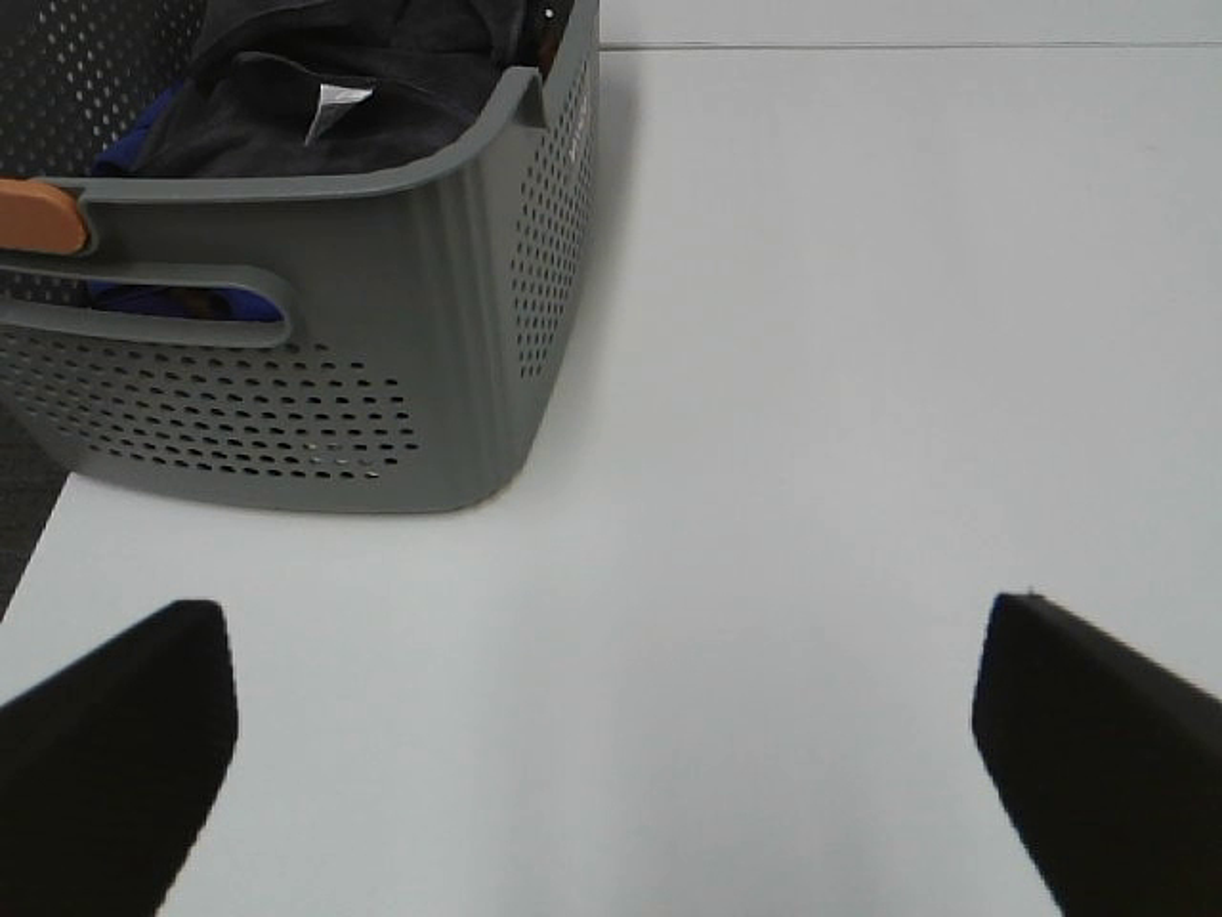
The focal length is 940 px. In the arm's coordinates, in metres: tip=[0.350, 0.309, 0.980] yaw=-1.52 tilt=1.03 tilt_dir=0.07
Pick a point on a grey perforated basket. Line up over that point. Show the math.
Grey perforated basket: at (382, 344)
Going straight down, the gripper lands: below the picture
Offset right in the picture ≈ -0.081 m
Offset up in the picture ≈ 0.177 m
Picture right, in the arm's axes = (cos(yaw), sin(yaw)) = (cos(-1.52), sin(-1.52)) = (0.051, -0.999)
Picture up, in the arm's axes = (-sin(yaw), cos(yaw)) = (0.999, 0.051)
Move = offset right · picture right + offset up · picture up = -0.081 · (0.051, -0.999) + 0.177 · (0.999, 0.051) = (0.173, 0.090) m
New position = tip + move = (0.350, 0.309) + (0.173, 0.090) = (0.523, 0.399) m
Distance to move = √(0.173² + 0.090²) = 0.195 m
Lined up before moving (within 0.02 m)? 0.195 ≥ 0.02, so no
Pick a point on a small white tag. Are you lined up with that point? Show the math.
Small white tag: at (335, 106)
Going straight down, the gripper lands: below the picture
Offset right in the picture ≈ -0.131 m
Offset up in the picture ≈ 0.344 m
Picture right, in the arm's axes = (cos(yaw), sin(yaw)) = (cos(-1.52), sin(-1.52)) = (0.051, -0.999)
Picture up, in the arm's axes = (-sin(yaw), cos(yaw)) = (0.999, 0.051)
Move = offset right · picture right + offset up · picture up = -0.131 · (0.051, -0.999) + 0.344 · (0.999, 0.051) = (0.337, 0.148) m
New position = tip + move = (0.350, 0.309) + (0.337, 0.148) = (0.687, 0.457) m
Distance to move = √(0.337² + 0.148²) = 0.368 m
Lined up (within 0.02 m)? 0.368 ≥ 0.02, so no
